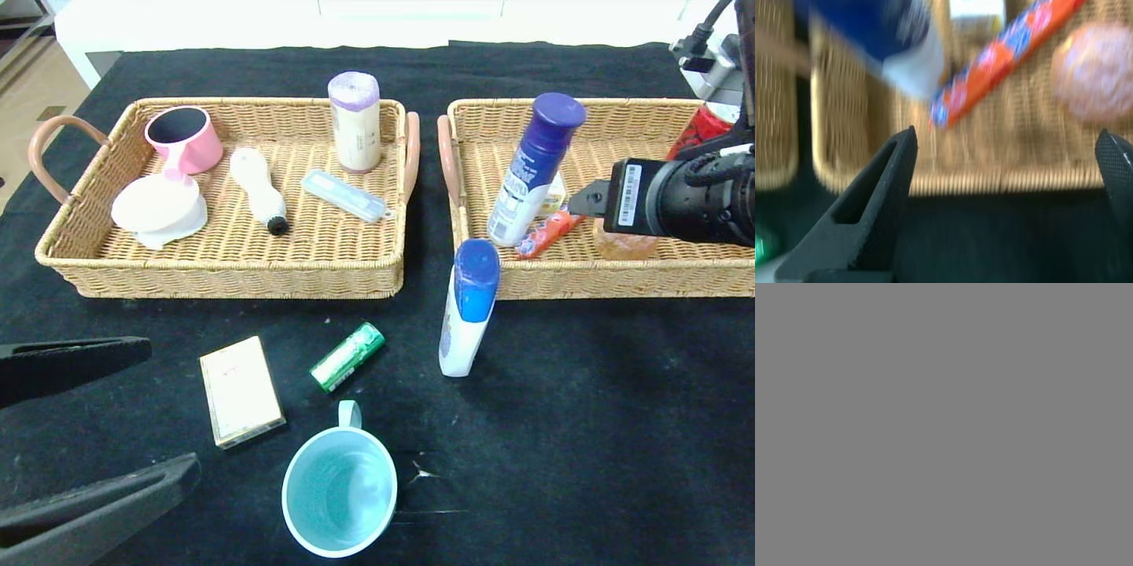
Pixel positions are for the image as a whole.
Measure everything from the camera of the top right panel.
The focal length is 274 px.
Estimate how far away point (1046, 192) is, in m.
0.245
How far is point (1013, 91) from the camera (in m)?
0.249
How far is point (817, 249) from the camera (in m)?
0.071
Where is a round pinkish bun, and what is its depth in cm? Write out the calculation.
Pixel: (1103, 71)
Edge pixels: (1101, 21), (1101, 123)
Apparent size = 123 - 21 = 102 px
Actual size ≈ 7.2 cm
Distance from the camera = focal length × actual size / apparent size = 274 × 7.2 / 102 = 19.3 cm
